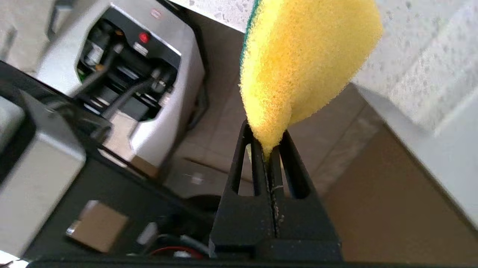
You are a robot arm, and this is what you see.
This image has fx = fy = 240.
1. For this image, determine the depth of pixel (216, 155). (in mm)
Roughly 1136 mm.
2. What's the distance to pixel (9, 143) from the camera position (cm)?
Roughly 25.0 cm.
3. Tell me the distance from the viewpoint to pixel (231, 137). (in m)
That's 1.102 m.
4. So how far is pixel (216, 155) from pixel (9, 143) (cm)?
I'd say 90.1 cm.
